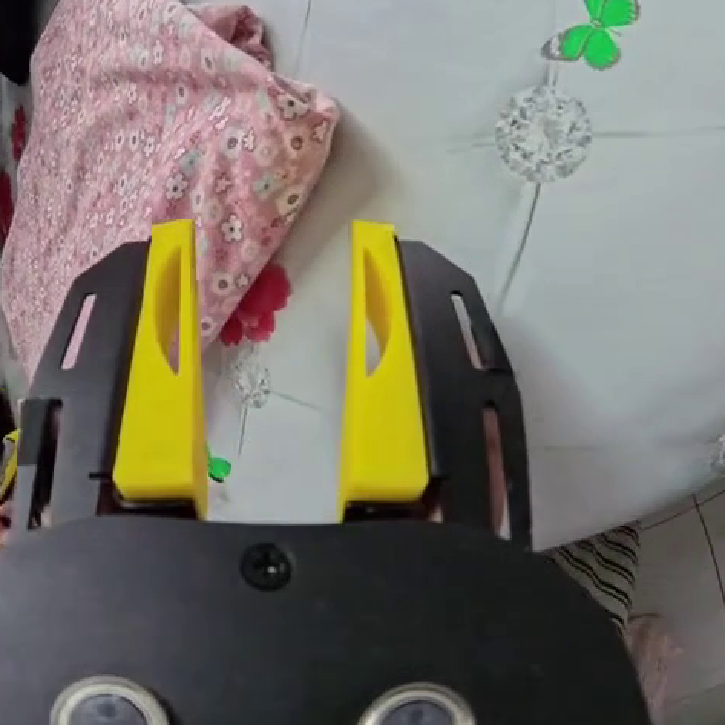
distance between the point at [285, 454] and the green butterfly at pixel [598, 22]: 24 cm
